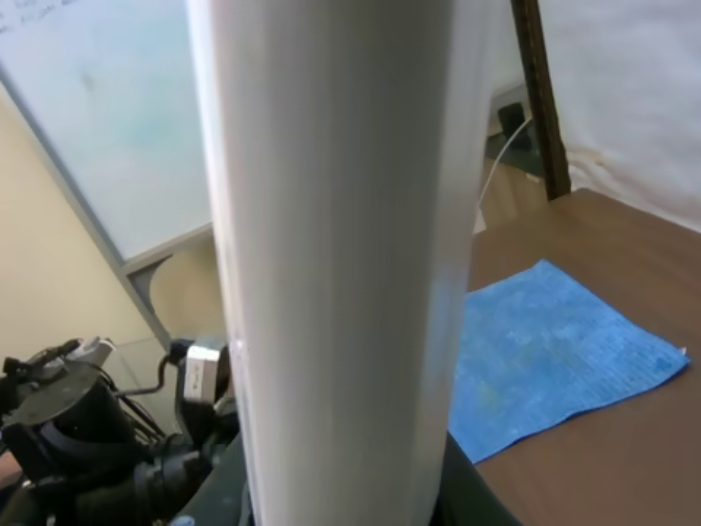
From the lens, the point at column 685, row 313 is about 56.0 centimetres away.
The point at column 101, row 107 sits 131.1 centimetres from the camera.
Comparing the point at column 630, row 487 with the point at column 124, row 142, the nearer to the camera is the point at column 630, row 487.
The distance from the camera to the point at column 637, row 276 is 64.8 centimetres.
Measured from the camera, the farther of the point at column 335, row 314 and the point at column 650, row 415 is the point at column 650, row 415.
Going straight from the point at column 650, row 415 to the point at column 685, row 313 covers 16.3 centimetres.
